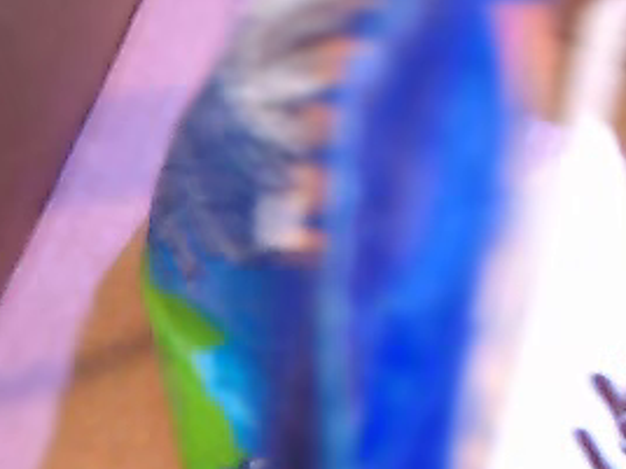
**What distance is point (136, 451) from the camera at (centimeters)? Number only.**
17.9

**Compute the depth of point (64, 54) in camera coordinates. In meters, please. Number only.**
0.164

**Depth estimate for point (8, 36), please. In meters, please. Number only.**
0.140

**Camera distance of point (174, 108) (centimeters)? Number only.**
18.8

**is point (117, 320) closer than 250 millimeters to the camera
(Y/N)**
Y.

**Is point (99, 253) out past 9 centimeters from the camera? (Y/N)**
Y.

